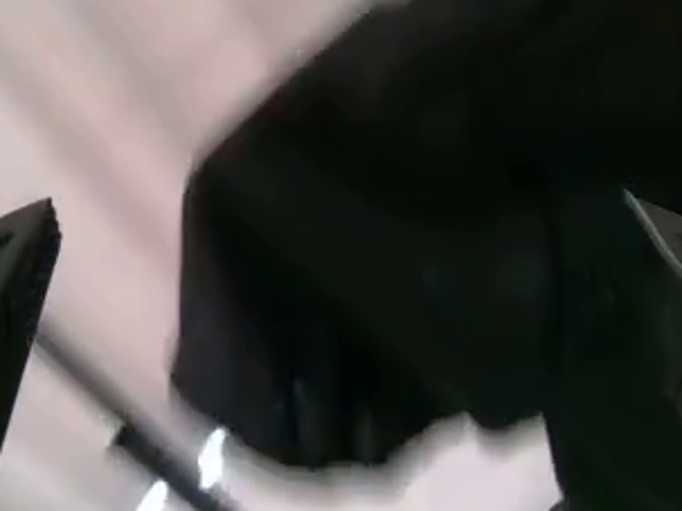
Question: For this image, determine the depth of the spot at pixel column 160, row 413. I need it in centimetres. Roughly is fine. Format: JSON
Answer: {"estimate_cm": 144}

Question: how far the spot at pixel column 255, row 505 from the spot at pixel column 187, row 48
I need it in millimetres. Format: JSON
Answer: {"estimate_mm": 872}

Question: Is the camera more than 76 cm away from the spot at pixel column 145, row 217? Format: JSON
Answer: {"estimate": true}

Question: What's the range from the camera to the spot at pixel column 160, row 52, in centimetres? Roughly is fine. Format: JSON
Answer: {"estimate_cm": 116}

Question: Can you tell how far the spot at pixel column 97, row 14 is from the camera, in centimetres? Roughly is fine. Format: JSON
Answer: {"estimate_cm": 108}

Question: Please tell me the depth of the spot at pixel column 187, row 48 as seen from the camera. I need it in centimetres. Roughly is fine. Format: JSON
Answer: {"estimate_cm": 118}

